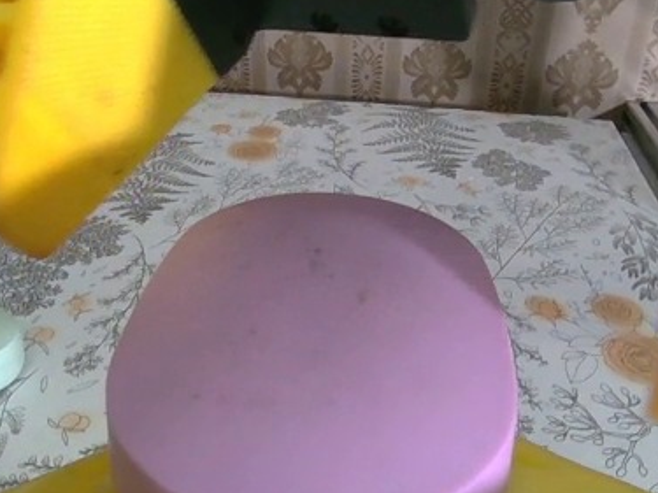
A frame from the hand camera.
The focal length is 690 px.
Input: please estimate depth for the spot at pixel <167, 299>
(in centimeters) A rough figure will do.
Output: 7 centimeters
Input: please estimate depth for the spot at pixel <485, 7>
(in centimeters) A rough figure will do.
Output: 65 centimeters
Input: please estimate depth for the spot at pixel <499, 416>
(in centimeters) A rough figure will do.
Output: 6 centimeters
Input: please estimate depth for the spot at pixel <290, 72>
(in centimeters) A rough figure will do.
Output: 71 centimeters
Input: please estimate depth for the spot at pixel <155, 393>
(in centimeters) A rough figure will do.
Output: 6 centimeters
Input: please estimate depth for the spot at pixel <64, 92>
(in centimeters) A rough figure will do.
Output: 11 centimeters
